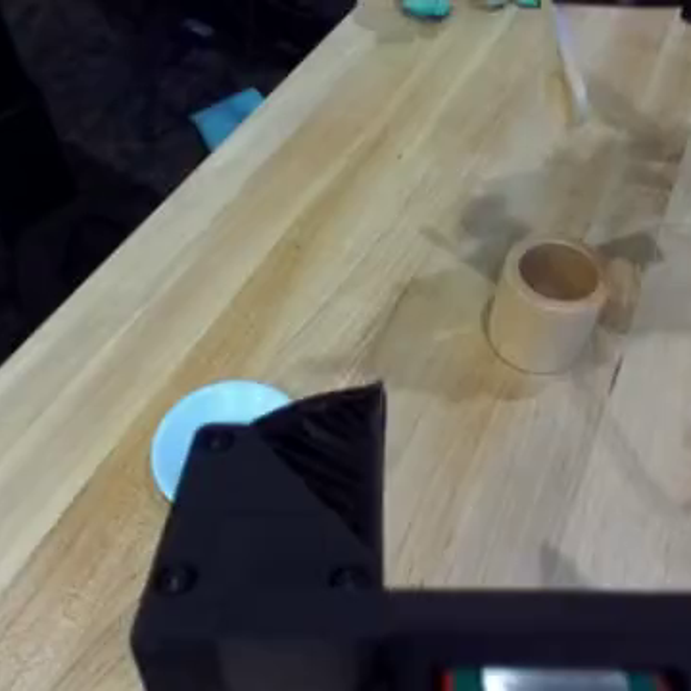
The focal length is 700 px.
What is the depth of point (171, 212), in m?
0.47
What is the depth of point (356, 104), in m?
0.56
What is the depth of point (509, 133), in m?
0.55
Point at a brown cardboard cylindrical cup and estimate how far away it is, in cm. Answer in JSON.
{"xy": [551, 327], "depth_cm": 37.5}
